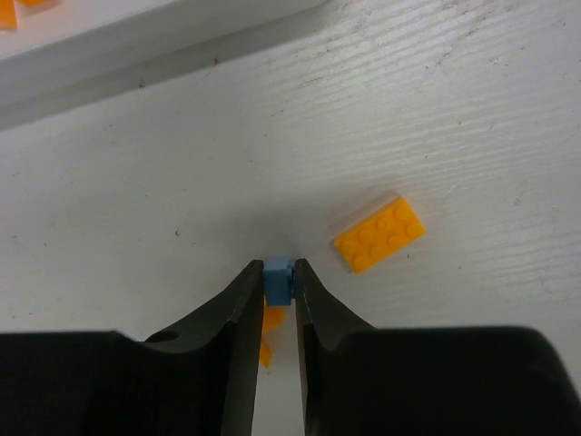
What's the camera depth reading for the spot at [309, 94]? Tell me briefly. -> About 5.5 inches from the camera.
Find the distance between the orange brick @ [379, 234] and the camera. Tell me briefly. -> Estimated at 5.5 inches.
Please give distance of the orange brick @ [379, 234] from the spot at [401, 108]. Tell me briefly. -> Around 1.9 inches, point to point.
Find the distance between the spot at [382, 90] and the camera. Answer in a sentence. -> It's about 5.3 inches away.
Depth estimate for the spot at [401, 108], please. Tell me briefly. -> About 5.4 inches from the camera.
